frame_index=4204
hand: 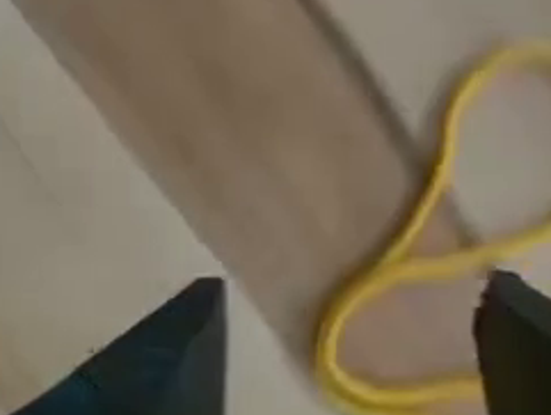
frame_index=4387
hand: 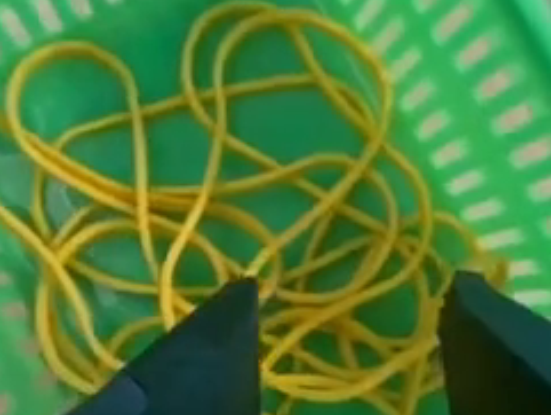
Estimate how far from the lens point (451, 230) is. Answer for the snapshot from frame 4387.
16.3 centimetres
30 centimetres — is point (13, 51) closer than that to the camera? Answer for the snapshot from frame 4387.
yes
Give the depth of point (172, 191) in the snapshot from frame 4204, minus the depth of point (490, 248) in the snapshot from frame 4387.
-2.3 centimetres
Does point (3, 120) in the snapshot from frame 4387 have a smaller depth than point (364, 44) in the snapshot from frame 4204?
no
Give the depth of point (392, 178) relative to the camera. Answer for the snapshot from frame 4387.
16.4 centimetres
